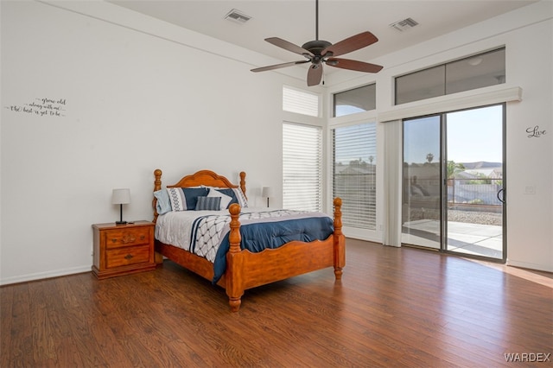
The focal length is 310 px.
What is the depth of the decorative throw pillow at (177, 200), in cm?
422.7
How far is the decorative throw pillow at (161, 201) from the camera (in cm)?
419.9
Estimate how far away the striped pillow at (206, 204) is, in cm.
422.7
